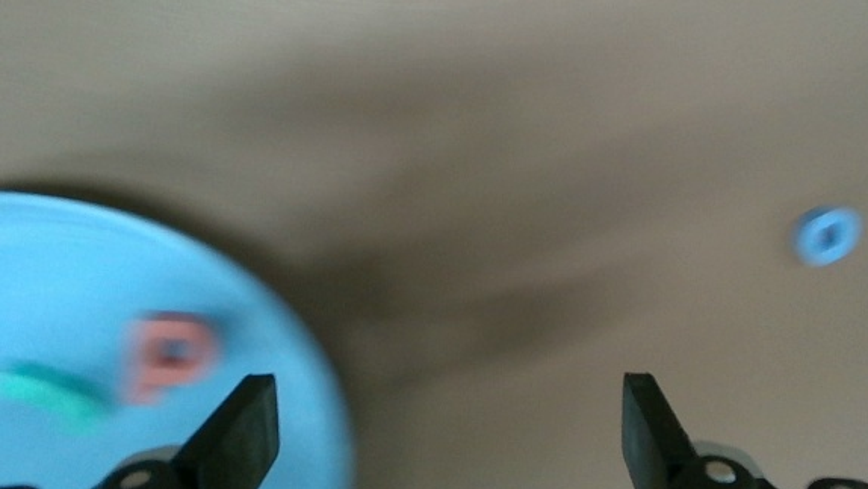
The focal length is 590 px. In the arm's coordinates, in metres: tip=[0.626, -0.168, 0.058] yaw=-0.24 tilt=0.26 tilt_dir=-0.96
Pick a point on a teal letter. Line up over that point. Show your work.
Teal letter: at (49, 392)
Where the gripper would land: (427, 281)
Offset right in the image ≈ -0.133 m
Offset up in the image ≈ -0.021 m
Image right, in the arm's axes = (cos(yaw), sin(yaw)) = (cos(-0.24), sin(-0.24)) = (0.971, -0.238)
Image up, in the arm's axes = (-sin(yaw), cos(yaw)) = (0.238, 0.971)
Move = offset right × image right + offset up × image up = -0.133 × (0.971, -0.238) + (-0.021) × (0.238, 0.971) = (-0.134, 0.011) m
Goal = tip + move = (0.626, -0.168) + (-0.134, 0.011) = (0.492, -0.157) m
Distance to move = √((-0.134)² + 0.011²) = 0.134 m
Lined up before the move (within 0.02 m)? 0.134 ≥ 0.02, so no
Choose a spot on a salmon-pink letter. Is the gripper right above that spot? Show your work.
Salmon-pink letter: at (171, 356)
Where the gripper would land: (427, 281)
Offset right in the image ≈ -0.092 m
Offset up in the image ≈ -0.013 m
Image right, in the arm's axes = (cos(yaw), sin(yaw)) = (cos(-0.24), sin(-0.24)) = (0.971, -0.238)
Image up, in the arm's axes = (-sin(yaw), cos(yaw)) = (0.238, 0.971)
Move = offset right × image right + offset up × image up = -0.092 × (0.971, -0.238) + (-0.013) × (0.238, 0.971) = (-0.092, 0.009) m
Goal = tip + move = (0.626, -0.168) + (-0.092, 0.009) = (0.534, -0.159) m
Distance to move = √((-0.092)² + 0.009²) = 0.092 m
Lined up (within 0.02 m)? 0.092 ≥ 0.02, so no
